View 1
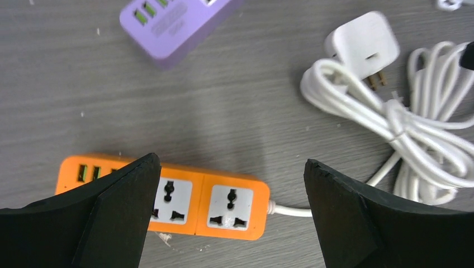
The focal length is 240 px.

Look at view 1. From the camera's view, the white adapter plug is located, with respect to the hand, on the right.
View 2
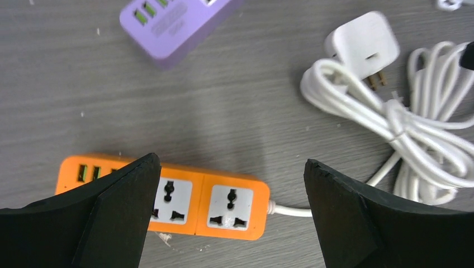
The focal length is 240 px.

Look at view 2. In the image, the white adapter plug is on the right.
